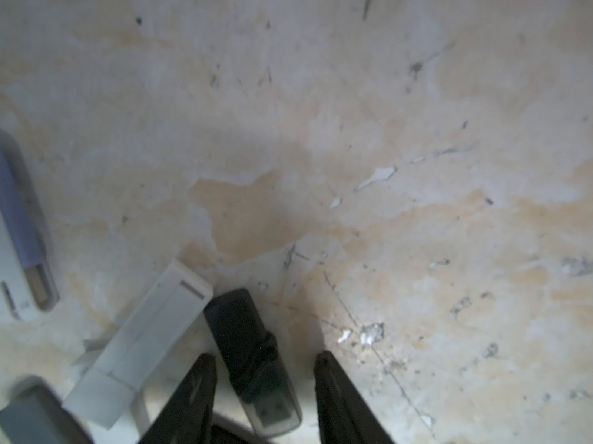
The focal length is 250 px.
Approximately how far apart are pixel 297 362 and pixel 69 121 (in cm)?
10.9

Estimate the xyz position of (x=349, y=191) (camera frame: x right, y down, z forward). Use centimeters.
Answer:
(1.7, -0.9, 8.5)

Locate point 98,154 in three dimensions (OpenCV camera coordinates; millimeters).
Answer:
(-65, -21, 75)

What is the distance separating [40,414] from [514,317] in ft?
0.585

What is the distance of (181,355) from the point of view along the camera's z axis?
8.8 cm

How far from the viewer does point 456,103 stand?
0.084 meters

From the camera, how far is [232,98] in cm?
7.7

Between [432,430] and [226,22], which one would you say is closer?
[226,22]

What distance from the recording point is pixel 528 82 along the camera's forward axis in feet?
0.278

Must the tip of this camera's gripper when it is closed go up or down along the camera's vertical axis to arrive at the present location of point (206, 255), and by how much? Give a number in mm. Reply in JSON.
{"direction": "up", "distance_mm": 40}

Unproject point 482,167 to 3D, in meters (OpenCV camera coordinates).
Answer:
(0.060, -0.016, 0.088)

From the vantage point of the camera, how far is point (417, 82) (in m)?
0.082

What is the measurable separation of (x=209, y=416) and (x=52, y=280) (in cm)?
7.1

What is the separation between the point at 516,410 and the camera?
0.341 feet

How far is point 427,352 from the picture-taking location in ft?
0.317

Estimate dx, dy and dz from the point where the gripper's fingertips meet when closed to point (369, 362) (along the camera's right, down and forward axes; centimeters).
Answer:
(3.6, -0.2, 0.0)

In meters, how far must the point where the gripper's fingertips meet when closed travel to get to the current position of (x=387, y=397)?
0.046

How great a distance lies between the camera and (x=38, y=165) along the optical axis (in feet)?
0.242

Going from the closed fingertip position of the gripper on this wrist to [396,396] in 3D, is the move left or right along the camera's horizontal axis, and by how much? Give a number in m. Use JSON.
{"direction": "right", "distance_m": 0.047}

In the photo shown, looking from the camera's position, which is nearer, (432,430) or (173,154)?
(173,154)

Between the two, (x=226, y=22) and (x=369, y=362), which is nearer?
(x=226, y=22)

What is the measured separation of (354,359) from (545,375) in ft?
0.234

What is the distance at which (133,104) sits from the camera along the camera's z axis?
7.4 cm

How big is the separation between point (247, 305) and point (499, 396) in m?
0.101
